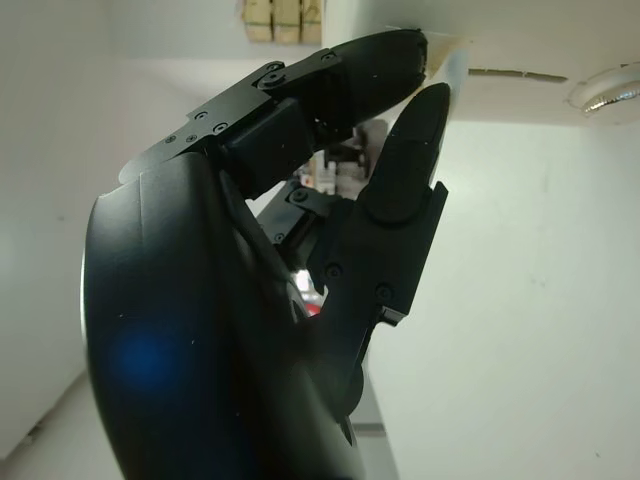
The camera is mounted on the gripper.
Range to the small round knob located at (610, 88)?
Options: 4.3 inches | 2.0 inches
4.3 inches
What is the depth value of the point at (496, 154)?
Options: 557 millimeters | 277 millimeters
277 millimeters
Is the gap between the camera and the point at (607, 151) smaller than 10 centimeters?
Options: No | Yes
No
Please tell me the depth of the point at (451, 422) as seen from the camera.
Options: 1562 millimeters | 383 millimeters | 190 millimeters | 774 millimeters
383 millimeters
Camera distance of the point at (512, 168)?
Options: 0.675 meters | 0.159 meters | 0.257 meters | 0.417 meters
0.257 meters
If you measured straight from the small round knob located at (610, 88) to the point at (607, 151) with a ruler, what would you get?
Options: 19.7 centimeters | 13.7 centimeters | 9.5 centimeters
9.5 centimeters
